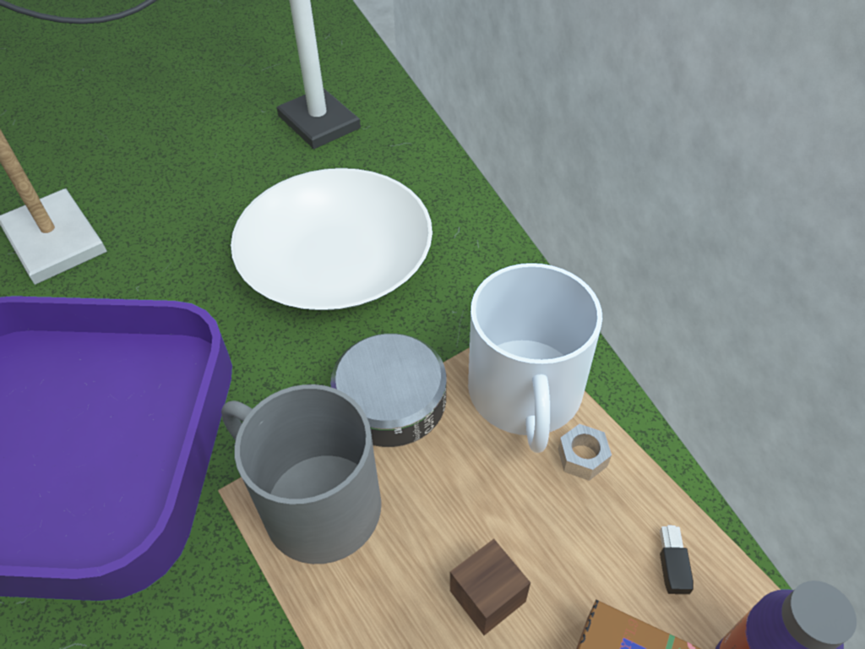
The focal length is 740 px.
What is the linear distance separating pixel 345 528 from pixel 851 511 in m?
0.728

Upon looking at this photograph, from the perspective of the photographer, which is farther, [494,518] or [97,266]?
[97,266]

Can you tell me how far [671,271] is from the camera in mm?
1097

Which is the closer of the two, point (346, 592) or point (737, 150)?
point (346, 592)

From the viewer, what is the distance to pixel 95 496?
520 millimetres

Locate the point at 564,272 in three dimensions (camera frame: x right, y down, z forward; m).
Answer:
(0.094, -0.037, 0.527)

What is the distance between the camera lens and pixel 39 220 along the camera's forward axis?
659 millimetres

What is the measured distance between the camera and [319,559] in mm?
481

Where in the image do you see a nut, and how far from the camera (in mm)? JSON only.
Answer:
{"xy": [587, 440], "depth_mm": 534}

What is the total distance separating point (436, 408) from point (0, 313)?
14.31 inches

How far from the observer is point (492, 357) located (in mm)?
494

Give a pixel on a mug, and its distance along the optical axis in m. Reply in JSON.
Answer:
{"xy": [531, 329], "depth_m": 0.587}

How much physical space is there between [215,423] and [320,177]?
0.261 meters

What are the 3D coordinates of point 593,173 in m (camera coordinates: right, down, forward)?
(0.265, -0.248, 1.216)

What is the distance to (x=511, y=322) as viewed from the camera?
578 millimetres

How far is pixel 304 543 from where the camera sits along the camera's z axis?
1.516 feet

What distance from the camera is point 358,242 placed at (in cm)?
67.4

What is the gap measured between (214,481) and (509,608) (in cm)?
22.6
